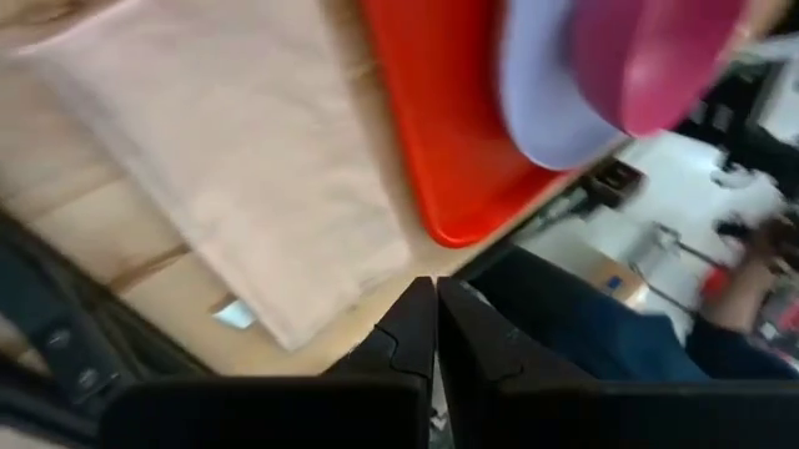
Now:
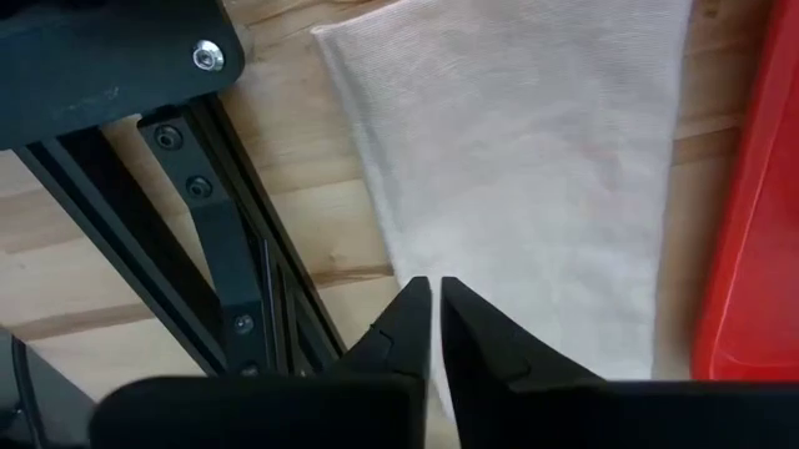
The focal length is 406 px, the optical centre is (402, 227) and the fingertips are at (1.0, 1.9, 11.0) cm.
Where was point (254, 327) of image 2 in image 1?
[70, 340]
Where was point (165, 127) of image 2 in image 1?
out of view
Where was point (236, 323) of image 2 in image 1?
[49, 341]
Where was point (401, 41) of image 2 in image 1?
[113, 48]
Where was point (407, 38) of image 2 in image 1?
[117, 44]
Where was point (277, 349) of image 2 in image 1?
[113, 357]
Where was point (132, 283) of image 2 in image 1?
out of view
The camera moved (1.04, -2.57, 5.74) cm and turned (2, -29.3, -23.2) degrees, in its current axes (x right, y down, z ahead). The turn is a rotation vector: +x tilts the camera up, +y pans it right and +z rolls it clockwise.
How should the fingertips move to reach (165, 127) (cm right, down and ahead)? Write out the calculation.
Match in image 1: out of view, so can't triangulate
Depth by eye ≈ 13.4 cm
Right of the camera = (x - centre x) · depth / focal length = (165 - 402) · 13.4 / 406 = -7.8 cm
Down from the camera = (y - centre y) · depth / focal length = (127 - 227) · 13.4 / 406 = -3.3 cm
From the fingertips = (right, down, depth) - fingertips = (-7.8, -3.3, 13.4) - (1.0, 1.9, 11.0) = (-8.8, -5.2, 2.4) cm
Is that point where the fingertips would close? no
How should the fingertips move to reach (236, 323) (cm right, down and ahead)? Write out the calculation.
Match in image 1: (49, 341)
Lens distortion: small
Corrected for the turn = (49, 341) rotated by (-2, 29.3, 23.2) degrees = (300, 249)
Parallax in y = 249 - 323 = -74 px
Pixels from centre = 249 - 227 = 22 px
Depth = (focal length · move down - pixels from centre · move ahead) / parallax = (406 · (-2.57) - 22 · 5.74) / (-74) = (-1043.42 - 126.28) / (-74) = -1169.7 / (-74) = 15.8 cm
Right of the camera = (x - centre x) · depth / focal length = (236 - 402) · 15.8 / 406 = -6.5 cm
Down from the camera = (y - centre y) · depth / focal length = (323 - 227) · 15.8 / 406 = 3.7 cm
From the fingertips = (right, down, depth) - fingertips = (-6.5, 3.7, 15.8) - (1.0, 1.9, 11.0) = (-7.5, 1.8, 4.8) cm
Is that point where the fingertips would close? no
